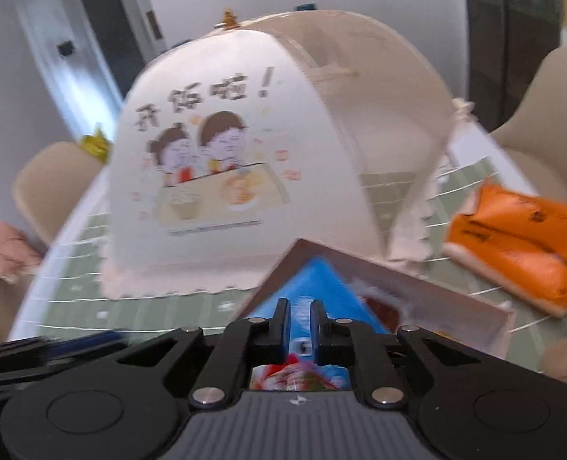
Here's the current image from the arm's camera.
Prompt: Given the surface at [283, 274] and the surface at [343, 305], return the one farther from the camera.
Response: surface at [283, 274]

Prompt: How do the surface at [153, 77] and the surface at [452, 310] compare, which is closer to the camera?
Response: surface at [452, 310]

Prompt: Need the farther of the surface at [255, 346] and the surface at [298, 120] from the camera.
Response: surface at [298, 120]

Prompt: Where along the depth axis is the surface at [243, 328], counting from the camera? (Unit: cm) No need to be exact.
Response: 9

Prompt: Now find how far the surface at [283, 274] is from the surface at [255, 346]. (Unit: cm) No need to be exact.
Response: 18

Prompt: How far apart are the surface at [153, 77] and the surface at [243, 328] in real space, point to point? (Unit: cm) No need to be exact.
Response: 38

